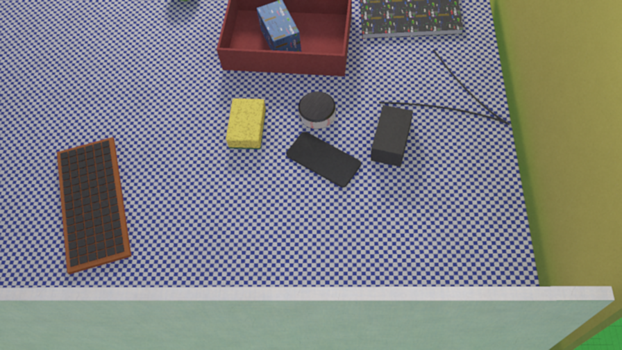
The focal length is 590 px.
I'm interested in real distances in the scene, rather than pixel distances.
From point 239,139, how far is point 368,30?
1.435ft

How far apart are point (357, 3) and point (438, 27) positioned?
0.221 metres

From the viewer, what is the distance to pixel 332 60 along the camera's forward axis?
1.354 meters

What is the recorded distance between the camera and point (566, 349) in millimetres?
1110

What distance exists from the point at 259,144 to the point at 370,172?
25.3 centimetres

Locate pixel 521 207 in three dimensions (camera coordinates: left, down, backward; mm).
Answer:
(-434, 67, -1209)

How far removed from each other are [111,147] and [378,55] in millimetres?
664

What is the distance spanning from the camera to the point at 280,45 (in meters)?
1.384

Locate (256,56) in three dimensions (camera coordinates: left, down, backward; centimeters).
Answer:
(12.8, -27.7, -137.2)

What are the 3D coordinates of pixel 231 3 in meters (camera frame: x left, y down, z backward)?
(0.197, -0.423, -1.450)

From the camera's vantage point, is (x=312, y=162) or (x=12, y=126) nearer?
(x=312, y=162)

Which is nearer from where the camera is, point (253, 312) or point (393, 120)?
point (253, 312)

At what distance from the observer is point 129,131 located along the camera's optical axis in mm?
1362

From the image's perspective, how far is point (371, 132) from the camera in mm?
1318

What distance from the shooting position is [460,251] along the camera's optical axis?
1172 mm

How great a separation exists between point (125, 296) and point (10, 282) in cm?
46.5

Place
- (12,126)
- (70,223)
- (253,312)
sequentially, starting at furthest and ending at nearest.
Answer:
(12,126)
(70,223)
(253,312)

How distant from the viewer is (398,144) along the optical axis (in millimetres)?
1238

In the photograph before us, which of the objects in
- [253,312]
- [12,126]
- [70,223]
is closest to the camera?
[253,312]

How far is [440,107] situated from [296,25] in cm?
42.6

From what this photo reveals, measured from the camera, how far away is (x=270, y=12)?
1.407 m

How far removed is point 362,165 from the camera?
128.0 cm

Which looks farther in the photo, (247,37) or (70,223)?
(247,37)
